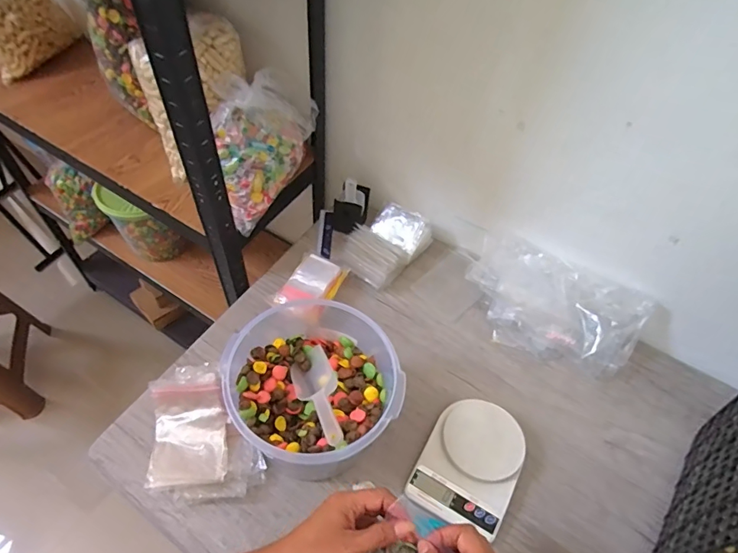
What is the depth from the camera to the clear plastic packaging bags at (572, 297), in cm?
75.2
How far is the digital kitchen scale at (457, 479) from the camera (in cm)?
63.8
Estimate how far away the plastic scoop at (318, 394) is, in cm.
57.6
